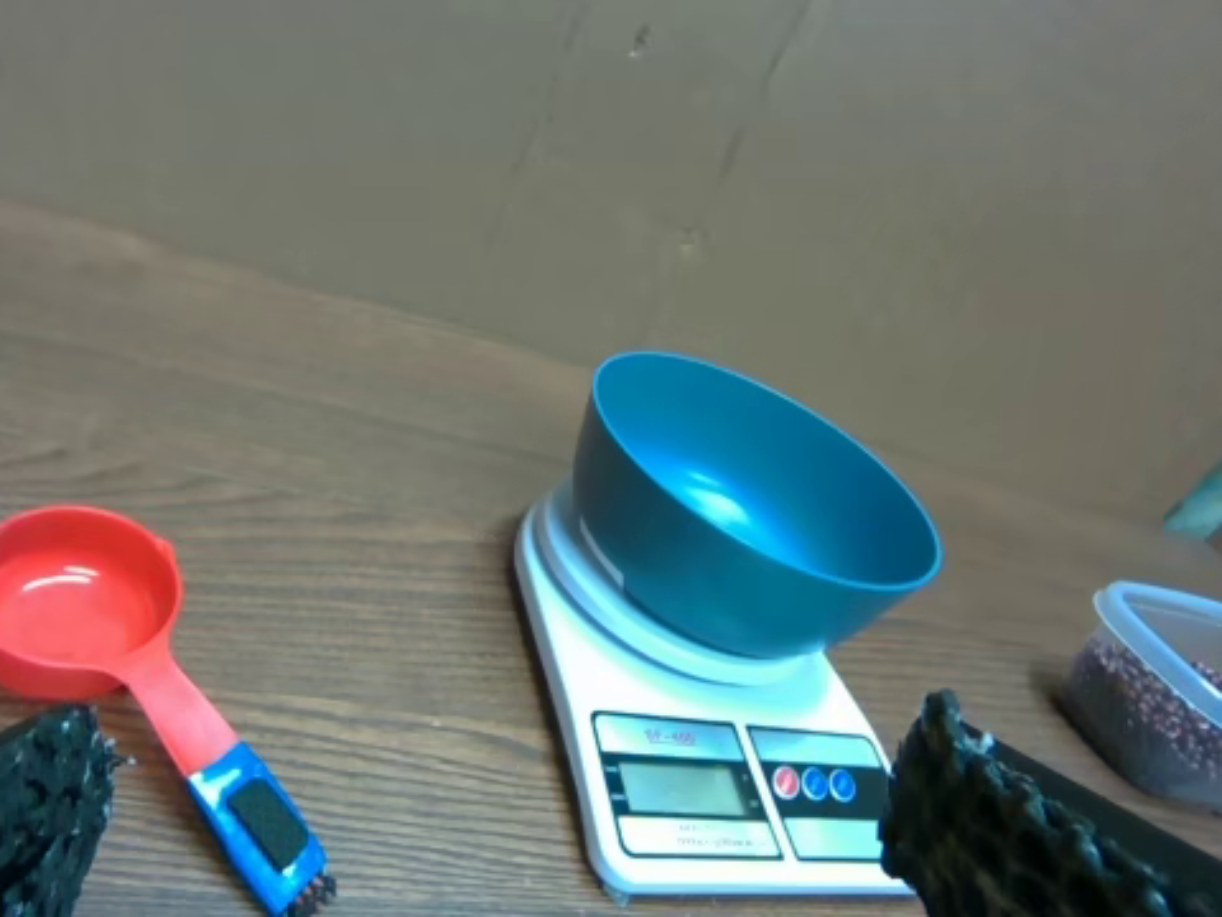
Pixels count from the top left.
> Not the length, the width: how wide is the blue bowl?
0.137 m
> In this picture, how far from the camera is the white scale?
0.322 m
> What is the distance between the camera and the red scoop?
0.282 m
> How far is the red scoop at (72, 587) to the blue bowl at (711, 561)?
0.226 m
